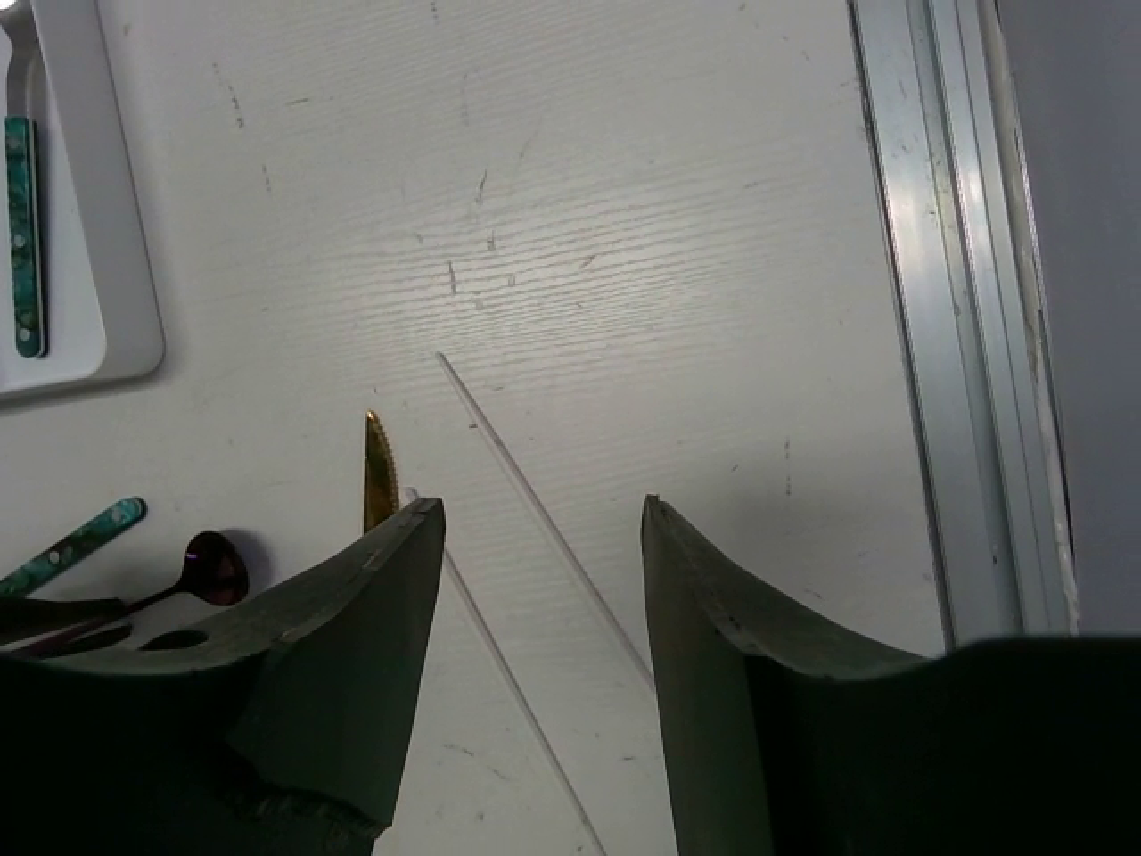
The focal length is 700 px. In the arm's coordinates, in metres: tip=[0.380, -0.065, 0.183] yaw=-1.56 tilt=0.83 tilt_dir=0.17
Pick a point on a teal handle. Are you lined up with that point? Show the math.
Teal handle: pixel (32, 280)
Spot straight below the gripper: (621, 450)
Gap right in the image ≈ -0.294 m
Gap up in the image ≈ 0.080 m
Image right, in the arm's axes = (cos(yaw), sin(yaw)) = (cos(-1.56), sin(-1.56)) = (0.011, -1.000)
Image up, in the arm's axes = (-sin(yaw), cos(yaw)) = (1.000, 0.011)
Move = gap right * image right + gap up * image up = -0.294 * (0.011, -1.000) + 0.080 * (1.000, 0.011) = (0.077, 0.295) m
New position = tip + move = (0.380, -0.065) + (0.077, 0.295) = (0.457, 0.230) m
Distance to move = sqrt(0.077^2 + 0.295^2) = 0.305 m
Lined up (within 0.02 m)? 0.305 >= 0.02, so no
